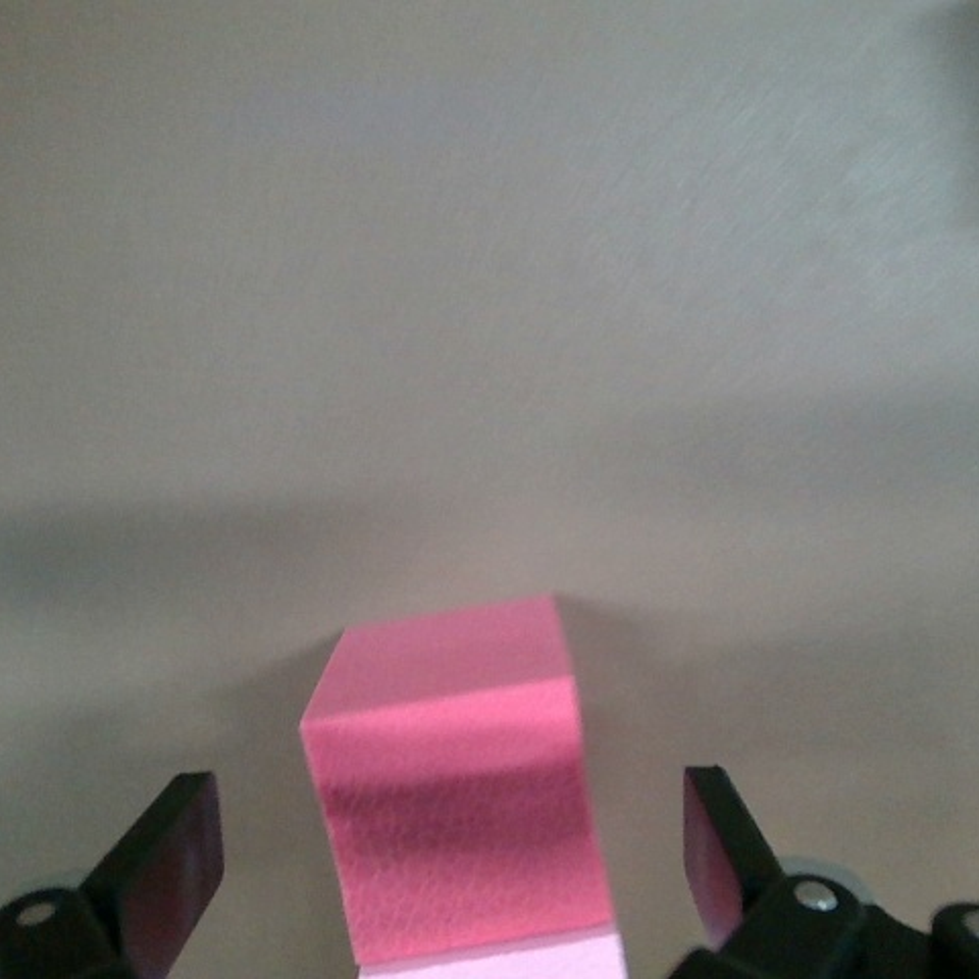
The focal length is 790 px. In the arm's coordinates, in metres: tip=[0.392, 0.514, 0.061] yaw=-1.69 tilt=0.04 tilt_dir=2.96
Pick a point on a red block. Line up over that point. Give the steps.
Red block: at (451, 804)
Going straight down, the gripper lands at: (454, 780)
Error right in the image ~ -0.001 m
Error up in the image ~ -0.002 m
Image right, in the arm's axes = (cos(yaw), sin(yaw)) = (cos(-1.69), sin(-1.69)) = (-0.119, -0.993)
Image up, in the arm's axes = (-sin(yaw), cos(yaw)) = (0.993, -0.119)
Move = error right * image right + error up * image up = -0.001 * (-0.119, -0.993) + (-0.002) * (0.993, -0.119) = (-0.002, 0.001) m
Goal = tip + move = (0.392, 0.514) + (-0.002, 0.001) = (0.390, 0.515) m
Length of the move = sqrt((-0.002)**2 + 0.001**2) = 0.002 m
Lined up before the move (within 0.02 m)? 0.002 < 0.02, so yes
